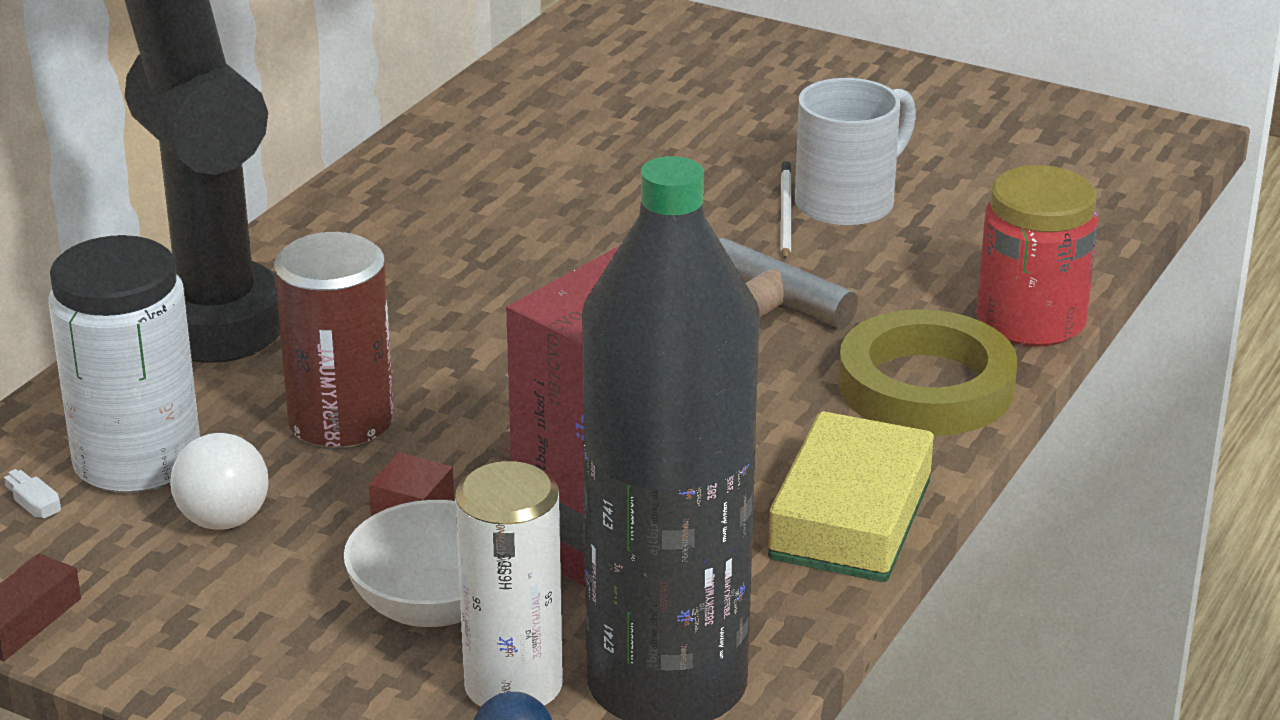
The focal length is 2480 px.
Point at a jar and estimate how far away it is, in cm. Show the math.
Position in the image: (123, 361)
Edges: (107, 236), (144, 491)
Size in pixels = √((144 - 107)² + (491 - 236)²) = 258 px
Real size ≈ 15.4 cm
Depth = focal length × real size / size in pixels = 2480 × 15.4 / 258 = 148.0 cm
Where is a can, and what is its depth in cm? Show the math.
Position in the image: (335, 339)
Edges: (326, 232), (345, 448)
Size in pixels = √((345 - 326)² + (448 - 232)²) = 217 px
Real size ≈ 13.4 cm
Depth = focal length × real size / size in pixels = 2480 × 13.4 / 217 = 153.1 cm
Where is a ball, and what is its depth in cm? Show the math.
Position in the image: (219, 481)
Edges: (171, 481), (267, 481)
Size in pixels = 267 - 171 = 96 px
Real size ≈ 5.5 cm
Depth = focal length × real size / size in pixels = 2480 × 5.5 / 96 = 142.1 cm
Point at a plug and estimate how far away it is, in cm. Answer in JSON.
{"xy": [33, 494], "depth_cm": 147.7}
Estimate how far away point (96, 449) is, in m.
1.477
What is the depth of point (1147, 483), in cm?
211.4
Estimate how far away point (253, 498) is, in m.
1.444
